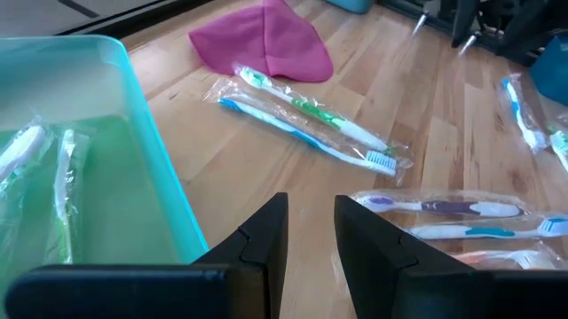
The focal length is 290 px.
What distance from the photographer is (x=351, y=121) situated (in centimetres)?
30.1

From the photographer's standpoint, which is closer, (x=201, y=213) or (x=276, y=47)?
(x=201, y=213)

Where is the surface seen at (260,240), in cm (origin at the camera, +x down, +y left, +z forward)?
(1.9, 0.6, 7.0)

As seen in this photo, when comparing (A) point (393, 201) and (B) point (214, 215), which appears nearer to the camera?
(B) point (214, 215)

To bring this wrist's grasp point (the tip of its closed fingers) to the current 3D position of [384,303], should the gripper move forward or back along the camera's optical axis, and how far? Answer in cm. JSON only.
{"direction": "back", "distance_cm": 4.3}

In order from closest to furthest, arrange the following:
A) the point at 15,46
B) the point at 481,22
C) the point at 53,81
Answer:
the point at 15,46 < the point at 53,81 < the point at 481,22

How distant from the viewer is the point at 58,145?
20.7 centimetres

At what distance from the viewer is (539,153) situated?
0.369m

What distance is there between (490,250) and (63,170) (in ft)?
1.111

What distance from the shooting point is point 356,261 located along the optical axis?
0.083 m

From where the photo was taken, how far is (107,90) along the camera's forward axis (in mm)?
236

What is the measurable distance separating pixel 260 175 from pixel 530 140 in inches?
14.60

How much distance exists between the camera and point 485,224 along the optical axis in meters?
0.259

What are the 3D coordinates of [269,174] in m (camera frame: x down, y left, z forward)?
(0.011, 0.014, 0.248)

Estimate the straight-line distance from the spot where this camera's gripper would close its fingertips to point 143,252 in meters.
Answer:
0.130

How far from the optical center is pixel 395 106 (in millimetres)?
365

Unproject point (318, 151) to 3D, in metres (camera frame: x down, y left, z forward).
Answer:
(-0.011, -0.031, 0.280)

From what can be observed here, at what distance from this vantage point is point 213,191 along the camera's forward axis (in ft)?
0.731

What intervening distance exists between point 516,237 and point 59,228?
363 millimetres

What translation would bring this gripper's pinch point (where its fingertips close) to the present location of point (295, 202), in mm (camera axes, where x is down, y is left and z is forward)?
(14, 3, 125)

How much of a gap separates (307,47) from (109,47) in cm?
26.7

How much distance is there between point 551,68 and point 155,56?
0.631 meters

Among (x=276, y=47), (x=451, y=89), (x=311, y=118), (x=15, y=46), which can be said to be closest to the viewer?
(x=15, y=46)

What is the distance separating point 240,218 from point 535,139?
399mm

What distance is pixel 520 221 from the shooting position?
27.3 cm

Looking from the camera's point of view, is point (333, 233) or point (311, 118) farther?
point (311, 118)

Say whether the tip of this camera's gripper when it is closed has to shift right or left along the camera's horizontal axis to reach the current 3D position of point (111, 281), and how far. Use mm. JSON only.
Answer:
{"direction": "left", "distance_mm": 31}
